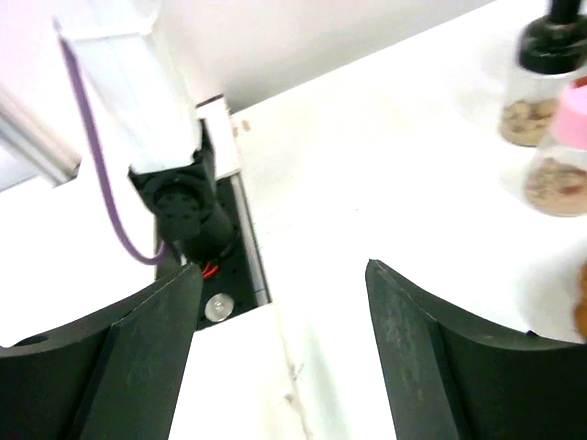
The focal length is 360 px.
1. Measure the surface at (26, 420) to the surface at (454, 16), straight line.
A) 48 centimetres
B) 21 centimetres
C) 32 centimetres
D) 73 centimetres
D
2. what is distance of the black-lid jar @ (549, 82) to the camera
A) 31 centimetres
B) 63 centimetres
A
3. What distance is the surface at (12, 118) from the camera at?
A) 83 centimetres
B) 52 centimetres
B
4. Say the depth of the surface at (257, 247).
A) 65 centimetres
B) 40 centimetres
B
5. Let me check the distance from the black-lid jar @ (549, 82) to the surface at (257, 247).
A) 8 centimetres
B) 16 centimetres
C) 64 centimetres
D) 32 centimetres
D
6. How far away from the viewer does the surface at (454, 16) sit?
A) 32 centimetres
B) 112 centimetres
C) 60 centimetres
C
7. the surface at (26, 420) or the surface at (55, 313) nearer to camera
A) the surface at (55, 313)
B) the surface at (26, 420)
B
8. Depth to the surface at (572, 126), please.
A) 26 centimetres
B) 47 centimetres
A
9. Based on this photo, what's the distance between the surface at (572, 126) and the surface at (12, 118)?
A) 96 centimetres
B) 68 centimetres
B
